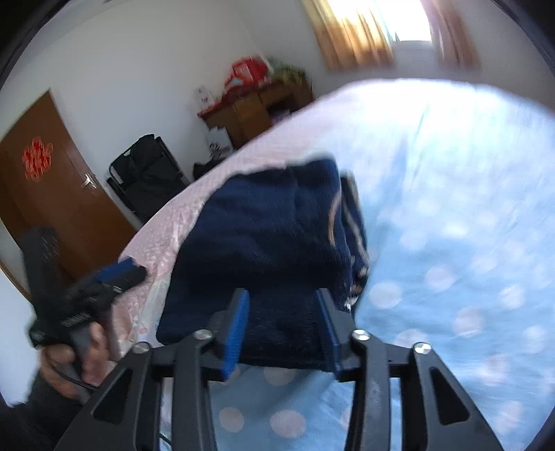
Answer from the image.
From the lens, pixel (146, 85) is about 50.7 inches away.
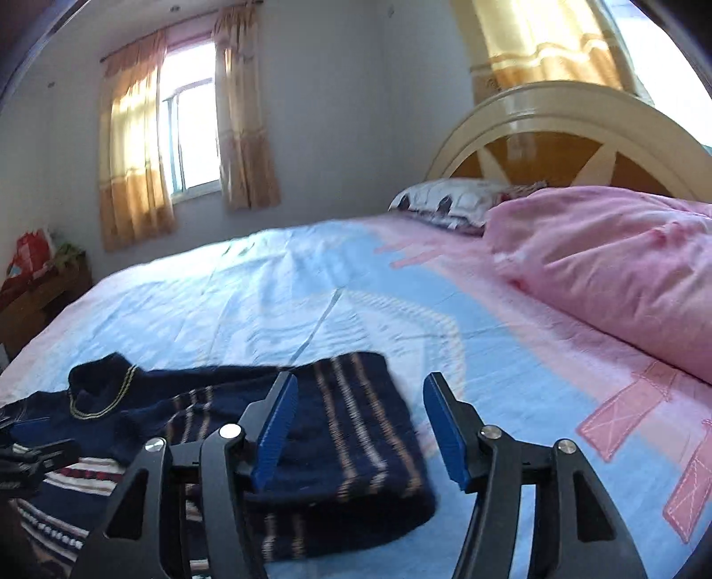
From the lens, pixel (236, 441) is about 2.5 inches away.
